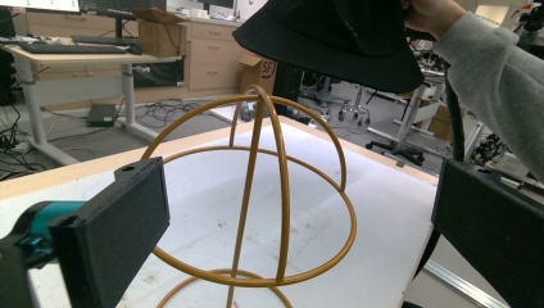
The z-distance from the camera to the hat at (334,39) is 39.5 cm.
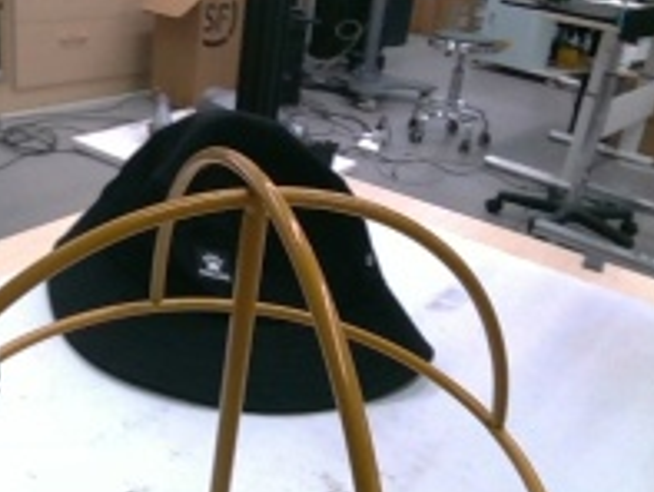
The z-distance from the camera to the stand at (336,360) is 11.9 cm.
